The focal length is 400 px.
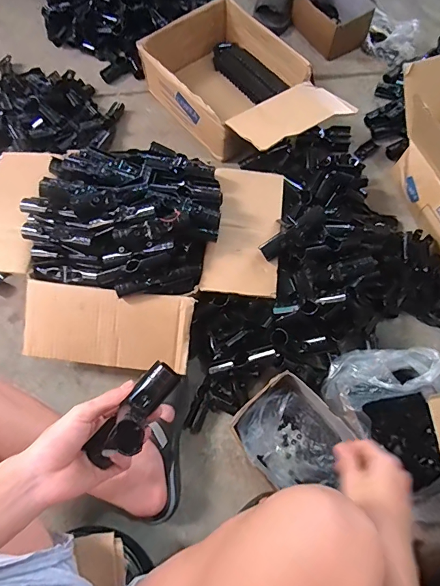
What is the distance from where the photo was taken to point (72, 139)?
905 millimetres

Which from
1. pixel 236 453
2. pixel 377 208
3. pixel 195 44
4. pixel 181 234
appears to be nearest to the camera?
pixel 181 234

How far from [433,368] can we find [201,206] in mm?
468

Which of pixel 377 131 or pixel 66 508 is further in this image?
pixel 377 131

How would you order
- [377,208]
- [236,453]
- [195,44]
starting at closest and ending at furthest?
[236,453], [377,208], [195,44]

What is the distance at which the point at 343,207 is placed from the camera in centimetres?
85.1

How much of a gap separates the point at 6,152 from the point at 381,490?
2.950 ft

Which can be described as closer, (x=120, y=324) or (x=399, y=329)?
(x=120, y=324)

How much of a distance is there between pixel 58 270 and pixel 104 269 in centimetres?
10.1

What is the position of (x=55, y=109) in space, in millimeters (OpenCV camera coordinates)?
(-396, -440, 935)

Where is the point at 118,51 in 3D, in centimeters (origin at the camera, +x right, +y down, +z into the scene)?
(-27.4, -65.3, 104.4)

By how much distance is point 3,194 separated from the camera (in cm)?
76.5

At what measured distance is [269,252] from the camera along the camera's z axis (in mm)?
703

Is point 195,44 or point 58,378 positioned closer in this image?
point 58,378

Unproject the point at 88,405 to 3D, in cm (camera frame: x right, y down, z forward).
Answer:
(-14.2, 12.0, 43.1)

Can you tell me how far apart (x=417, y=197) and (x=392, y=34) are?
0.516 metres

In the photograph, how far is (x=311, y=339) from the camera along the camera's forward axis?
0.716 metres

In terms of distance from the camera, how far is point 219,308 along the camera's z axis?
0.725 meters

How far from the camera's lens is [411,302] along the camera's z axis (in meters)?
0.802

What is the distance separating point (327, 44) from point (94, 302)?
35.49 inches

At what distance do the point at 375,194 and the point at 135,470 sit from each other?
2.478 feet

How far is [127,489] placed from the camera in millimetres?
617

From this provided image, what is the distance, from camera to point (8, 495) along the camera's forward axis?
38.1 cm
